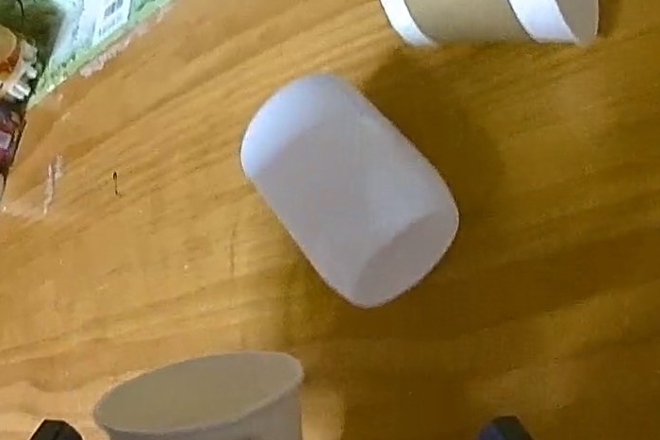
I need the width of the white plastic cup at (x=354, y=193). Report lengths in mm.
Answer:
62 millimetres
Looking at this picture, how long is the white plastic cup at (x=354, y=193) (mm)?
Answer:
101 millimetres
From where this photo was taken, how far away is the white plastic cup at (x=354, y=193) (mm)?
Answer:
218 millimetres
